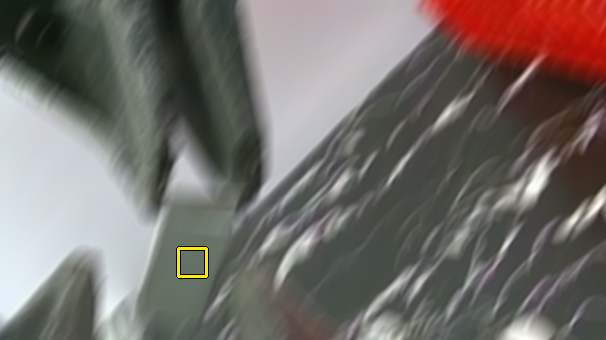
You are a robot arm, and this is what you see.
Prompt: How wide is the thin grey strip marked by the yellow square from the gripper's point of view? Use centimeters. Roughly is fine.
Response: about 1 cm

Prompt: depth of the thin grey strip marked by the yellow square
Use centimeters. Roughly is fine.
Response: about 14 cm

